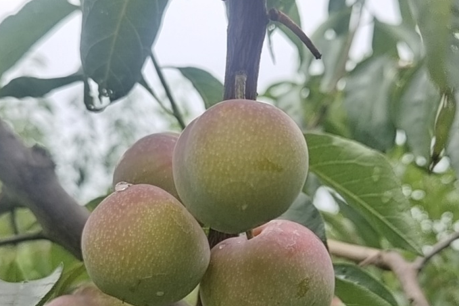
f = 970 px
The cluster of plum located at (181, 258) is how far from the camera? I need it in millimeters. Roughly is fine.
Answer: Roughly 282 mm.
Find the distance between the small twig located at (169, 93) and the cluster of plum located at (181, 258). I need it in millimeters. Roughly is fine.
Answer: Roughly 121 mm.
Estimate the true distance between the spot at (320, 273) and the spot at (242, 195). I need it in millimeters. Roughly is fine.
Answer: Roughly 46 mm.
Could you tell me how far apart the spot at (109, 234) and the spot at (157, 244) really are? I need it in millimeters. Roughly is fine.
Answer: Roughly 16 mm.
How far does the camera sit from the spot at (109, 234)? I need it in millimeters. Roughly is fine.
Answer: Roughly 284 mm.
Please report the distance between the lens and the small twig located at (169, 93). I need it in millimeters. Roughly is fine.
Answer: Roughly 385 mm.
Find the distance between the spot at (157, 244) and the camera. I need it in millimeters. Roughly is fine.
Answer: Roughly 279 mm.
